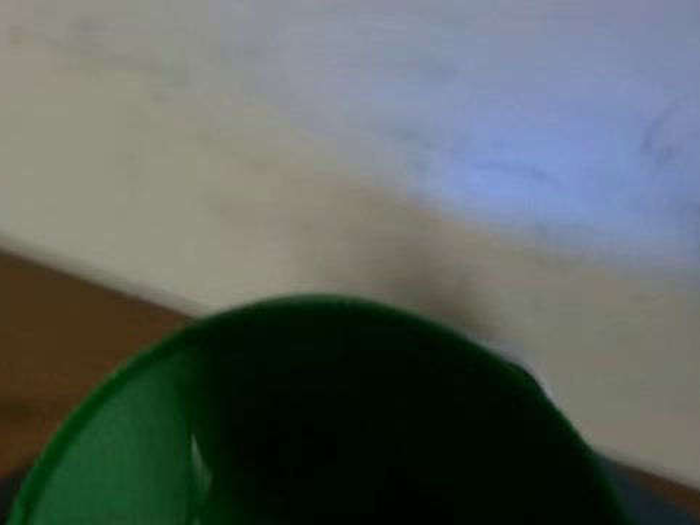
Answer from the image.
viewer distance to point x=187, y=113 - 7in
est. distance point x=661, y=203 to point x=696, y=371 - 4in
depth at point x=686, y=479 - 10in
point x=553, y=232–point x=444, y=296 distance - 2in
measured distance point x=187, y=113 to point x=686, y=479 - 12in
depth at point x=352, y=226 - 8in
